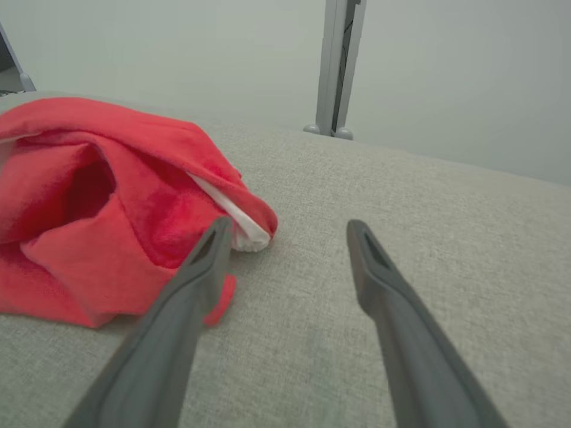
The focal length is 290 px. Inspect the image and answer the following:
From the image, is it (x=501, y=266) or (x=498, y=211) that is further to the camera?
(x=498, y=211)

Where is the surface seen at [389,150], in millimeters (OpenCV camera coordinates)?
(119, -73, 330)

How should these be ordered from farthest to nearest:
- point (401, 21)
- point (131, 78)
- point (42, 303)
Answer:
point (131, 78)
point (401, 21)
point (42, 303)

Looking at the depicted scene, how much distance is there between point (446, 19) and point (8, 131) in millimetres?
575

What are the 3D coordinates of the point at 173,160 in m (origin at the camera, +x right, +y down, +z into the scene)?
(-0.049, -0.024, 0.128)

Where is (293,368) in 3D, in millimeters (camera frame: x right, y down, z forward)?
(4, 73, 137)

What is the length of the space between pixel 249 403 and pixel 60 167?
0.14 metres

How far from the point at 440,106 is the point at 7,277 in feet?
2.05

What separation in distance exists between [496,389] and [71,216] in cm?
22.4

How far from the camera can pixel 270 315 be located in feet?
0.51

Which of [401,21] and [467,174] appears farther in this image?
[401,21]

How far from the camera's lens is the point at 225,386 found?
131mm

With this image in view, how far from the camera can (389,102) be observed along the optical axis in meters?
0.56

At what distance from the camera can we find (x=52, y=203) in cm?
14.0

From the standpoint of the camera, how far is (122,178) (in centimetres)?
12.1

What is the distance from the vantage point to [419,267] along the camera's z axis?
18.3cm

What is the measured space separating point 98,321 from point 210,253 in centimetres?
9.4

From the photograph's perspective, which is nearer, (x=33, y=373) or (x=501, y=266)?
(x=33, y=373)

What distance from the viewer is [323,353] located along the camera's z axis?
0.468ft

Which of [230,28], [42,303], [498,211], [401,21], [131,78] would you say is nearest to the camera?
[42,303]

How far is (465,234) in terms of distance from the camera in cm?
20.8

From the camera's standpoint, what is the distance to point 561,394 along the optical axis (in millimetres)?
128
